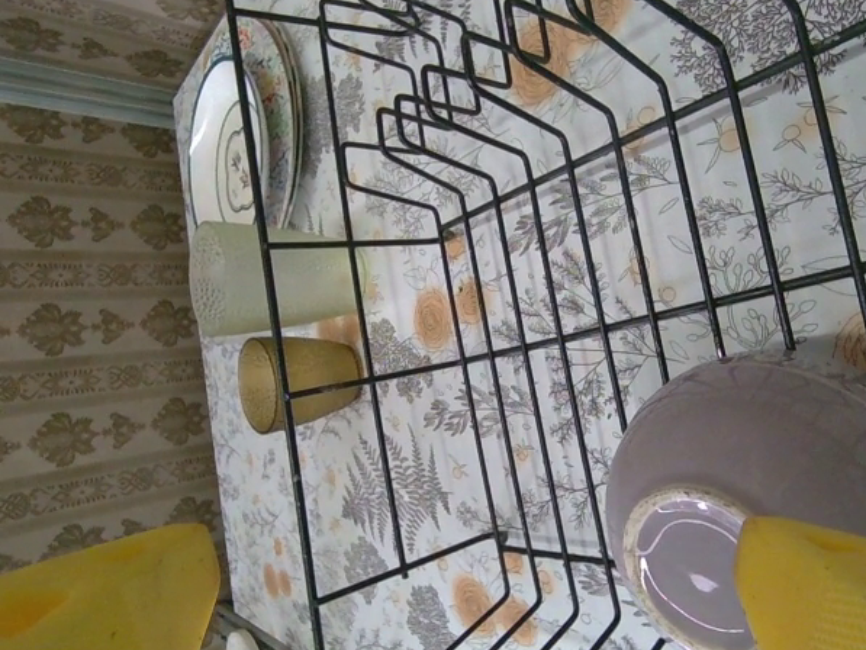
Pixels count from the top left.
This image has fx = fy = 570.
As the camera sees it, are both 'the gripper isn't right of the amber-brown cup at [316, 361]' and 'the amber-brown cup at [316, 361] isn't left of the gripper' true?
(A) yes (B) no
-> (B)
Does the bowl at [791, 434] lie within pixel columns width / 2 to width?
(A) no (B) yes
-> (B)
